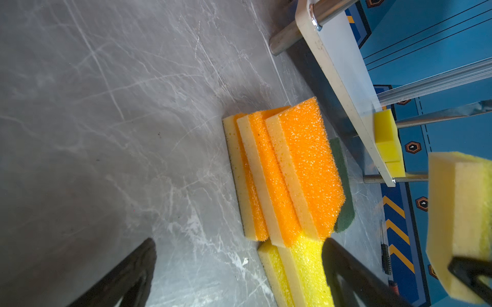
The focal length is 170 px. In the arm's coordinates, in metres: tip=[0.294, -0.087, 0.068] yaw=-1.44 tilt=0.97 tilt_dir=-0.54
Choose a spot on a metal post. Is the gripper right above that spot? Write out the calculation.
Metal post: at (280, 41)
Spot straight below the gripper: (188, 233)
Gap right in the picture ≈ 0.113 m
Gap up in the picture ≈ 0.226 m
Picture right, in the arm's axes = (cos(yaw), sin(yaw)) = (cos(-1.44), sin(-1.44)) = (0.130, -0.991)
Picture up, in the arm's axes = (-sin(yaw), cos(yaw)) = (0.991, 0.130)
Move = gap right * picture right + gap up * picture up = 0.113 * (0.130, -0.991) + 0.226 * (0.991, 0.130) = (0.239, -0.083) m
Target = tip + move = (0.294, -0.087) + (0.239, -0.083) = (0.533, -0.170) m
Length of the move = sqrt(0.239^2 + (-0.083)^2) = 0.253 m
Lined up (within 0.02 m)? 0.253 >= 0.02, so no
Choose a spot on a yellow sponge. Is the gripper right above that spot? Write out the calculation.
Yellow sponge: at (269, 254)
Spot straight below the gripper: (188, 233)
Gap right in the picture ≈ 0.081 m
Gap up in the picture ≈ -0.027 m
Picture right, in the arm's axes = (cos(yaw), sin(yaw)) = (cos(-1.44), sin(-1.44)) = (0.130, -0.991)
Picture up, in the arm's axes = (-sin(yaw), cos(yaw)) = (0.991, 0.130)
Move = gap right * picture right + gap up * picture up = 0.081 * (0.130, -0.991) + (-0.027) * (0.991, 0.130) = (-0.016, -0.084) m
Target = tip + move = (0.294, -0.087) + (-0.016, -0.084) = (0.278, -0.171) m
Length of the move = sqrt((-0.016)^2 + (-0.084)^2) = 0.086 m
Lined up (within 0.02 m)? 0.086 >= 0.02, so no
